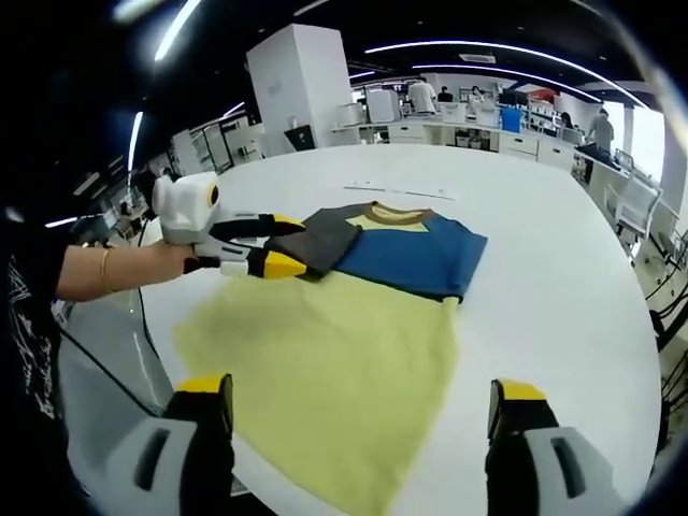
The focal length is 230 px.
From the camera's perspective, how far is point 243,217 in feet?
0.877

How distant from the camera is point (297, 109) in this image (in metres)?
2.317

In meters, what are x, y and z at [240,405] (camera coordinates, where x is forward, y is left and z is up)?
(0.183, 0.120, -0.138)

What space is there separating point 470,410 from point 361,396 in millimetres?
98

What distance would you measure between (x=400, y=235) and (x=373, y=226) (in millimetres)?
60

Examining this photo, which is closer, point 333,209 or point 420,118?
point 333,209

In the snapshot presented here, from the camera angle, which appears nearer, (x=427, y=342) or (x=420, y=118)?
(x=427, y=342)

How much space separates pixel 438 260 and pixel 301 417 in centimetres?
25.1

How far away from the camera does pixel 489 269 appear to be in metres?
0.269

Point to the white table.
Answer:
[559, 312]

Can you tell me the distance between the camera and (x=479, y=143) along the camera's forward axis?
3.645 metres

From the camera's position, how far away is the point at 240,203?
2.260 feet

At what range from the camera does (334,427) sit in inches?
6.38

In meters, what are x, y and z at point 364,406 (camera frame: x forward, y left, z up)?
(0.173, -0.008, -0.117)

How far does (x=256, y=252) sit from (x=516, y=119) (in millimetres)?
2539

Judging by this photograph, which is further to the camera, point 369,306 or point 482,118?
point 482,118

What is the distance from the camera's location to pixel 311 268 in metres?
0.321

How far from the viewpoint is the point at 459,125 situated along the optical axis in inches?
65.72

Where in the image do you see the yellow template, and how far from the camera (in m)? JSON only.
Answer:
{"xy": [333, 376], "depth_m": 0.201}
